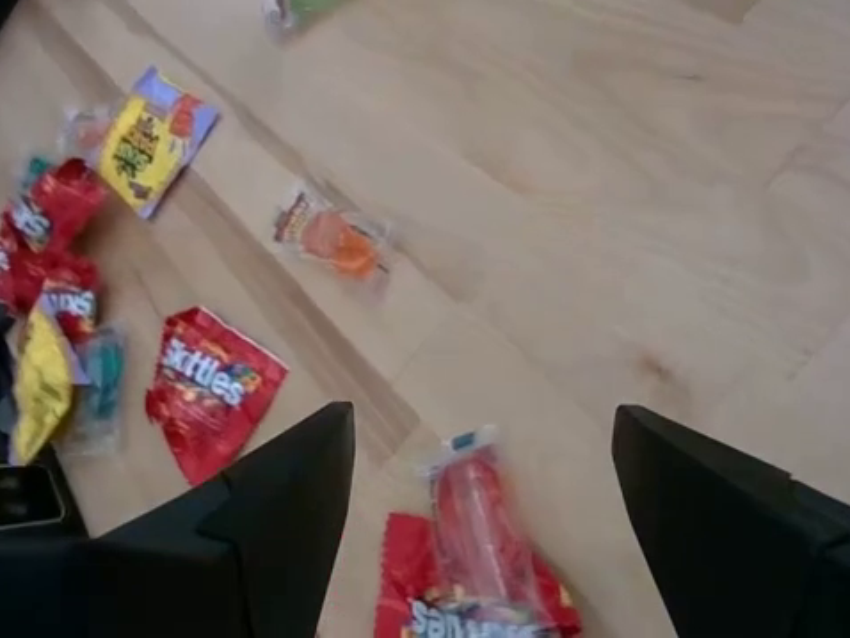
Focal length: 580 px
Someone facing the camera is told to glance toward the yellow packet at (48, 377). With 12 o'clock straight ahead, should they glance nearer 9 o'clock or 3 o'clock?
3 o'clock.
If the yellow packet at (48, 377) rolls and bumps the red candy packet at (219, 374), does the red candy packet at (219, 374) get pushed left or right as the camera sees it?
Right.
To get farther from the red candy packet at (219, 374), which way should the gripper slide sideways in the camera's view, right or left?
Right.
